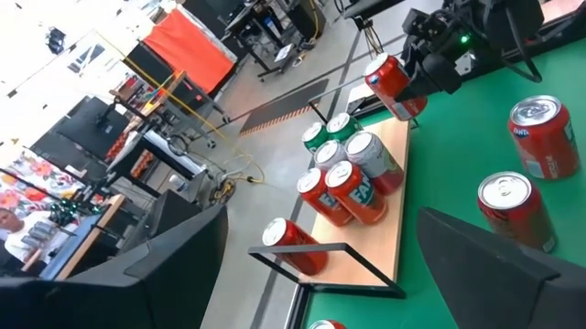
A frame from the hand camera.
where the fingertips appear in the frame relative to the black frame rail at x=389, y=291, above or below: above
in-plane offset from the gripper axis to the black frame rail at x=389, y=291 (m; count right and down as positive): +0.14, +0.30
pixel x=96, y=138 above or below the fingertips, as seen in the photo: above
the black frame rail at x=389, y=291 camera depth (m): 0.48
